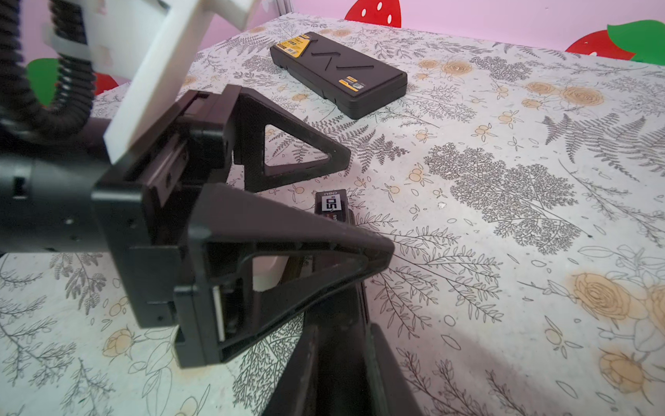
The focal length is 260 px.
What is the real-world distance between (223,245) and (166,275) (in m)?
0.03

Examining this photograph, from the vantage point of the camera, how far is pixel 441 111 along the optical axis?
0.973 feet

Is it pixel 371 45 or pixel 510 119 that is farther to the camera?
pixel 371 45

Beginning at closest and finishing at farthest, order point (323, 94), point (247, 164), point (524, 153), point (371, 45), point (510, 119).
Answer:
point (247, 164) < point (524, 153) < point (510, 119) < point (323, 94) < point (371, 45)

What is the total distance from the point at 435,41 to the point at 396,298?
0.43 metres

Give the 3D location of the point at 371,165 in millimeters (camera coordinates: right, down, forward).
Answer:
(39, -40, 255)

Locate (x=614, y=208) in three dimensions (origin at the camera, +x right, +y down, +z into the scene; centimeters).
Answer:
(21.4, 0.0, 19.0)

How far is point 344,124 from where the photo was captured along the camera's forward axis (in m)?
0.30

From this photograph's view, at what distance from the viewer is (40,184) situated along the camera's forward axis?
96mm

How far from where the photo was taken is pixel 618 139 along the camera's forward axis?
0.23 metres

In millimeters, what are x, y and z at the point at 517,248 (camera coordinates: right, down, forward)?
(132, 26, 182)

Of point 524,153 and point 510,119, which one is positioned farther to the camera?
point 510,119

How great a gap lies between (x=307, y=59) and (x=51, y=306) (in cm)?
36.9

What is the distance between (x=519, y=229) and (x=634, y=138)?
16.6 centimetres

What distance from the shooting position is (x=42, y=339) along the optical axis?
0.19m

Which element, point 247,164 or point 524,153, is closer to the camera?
point 247,164

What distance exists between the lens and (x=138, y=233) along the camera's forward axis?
0.08 m

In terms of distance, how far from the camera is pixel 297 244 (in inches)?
3.56

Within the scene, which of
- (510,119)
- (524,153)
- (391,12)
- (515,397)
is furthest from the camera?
(391,12)

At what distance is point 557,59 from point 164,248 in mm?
486

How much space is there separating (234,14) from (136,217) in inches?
2.67

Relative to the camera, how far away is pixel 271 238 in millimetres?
81

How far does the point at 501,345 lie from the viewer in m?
0.15
